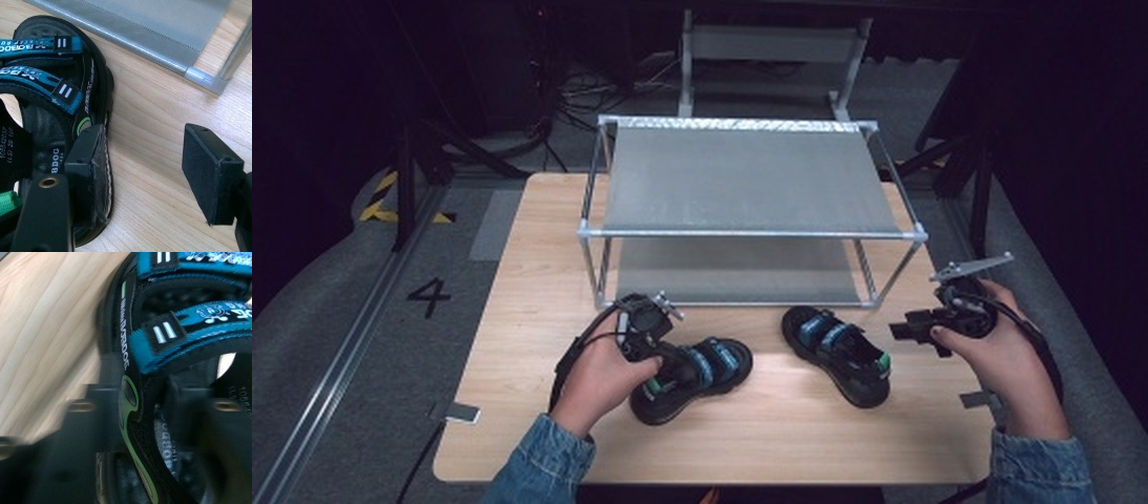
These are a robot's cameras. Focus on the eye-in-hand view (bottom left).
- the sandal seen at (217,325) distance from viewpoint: 9.0 centimeters
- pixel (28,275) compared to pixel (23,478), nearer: Pixel (23,478)
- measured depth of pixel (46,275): 15.7 centimeters
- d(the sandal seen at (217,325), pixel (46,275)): 12.4 centimeters
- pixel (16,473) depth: 6.0 centimeters
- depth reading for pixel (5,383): 14.1 centimeters
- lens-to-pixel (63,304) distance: 15.5 centimeters
